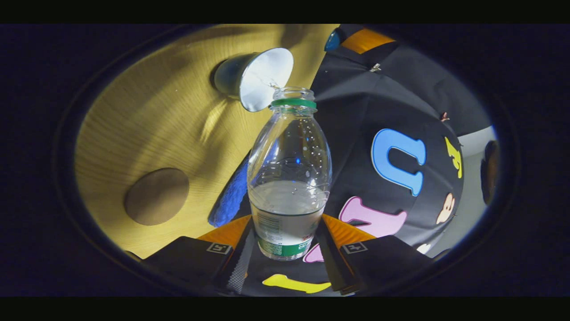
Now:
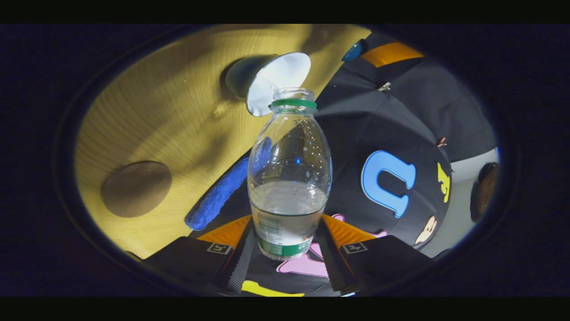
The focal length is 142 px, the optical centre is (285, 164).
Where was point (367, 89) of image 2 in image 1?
[359, 71]
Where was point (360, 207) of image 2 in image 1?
[375, 187]
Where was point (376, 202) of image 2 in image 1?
[390, 181]
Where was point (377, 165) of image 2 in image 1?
[385, 143]
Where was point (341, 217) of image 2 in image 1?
[358, 200]
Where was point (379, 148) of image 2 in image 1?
[384, 126]
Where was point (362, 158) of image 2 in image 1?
[369, 138]
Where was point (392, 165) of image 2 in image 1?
[400, 142]
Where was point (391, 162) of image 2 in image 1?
[398, 139]
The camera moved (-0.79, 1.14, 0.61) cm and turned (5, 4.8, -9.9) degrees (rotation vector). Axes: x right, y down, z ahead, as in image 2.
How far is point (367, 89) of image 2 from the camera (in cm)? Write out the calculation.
Match in image 1: (359, 71)
Lens distortion: too large to triangulate
Estimated depth ≈ 49.1 cm
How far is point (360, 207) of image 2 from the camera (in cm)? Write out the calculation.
Match in image 1: (375, 187)
Lens distortion: too large to triangulate
Estimated depth ≈ 47.6 cm
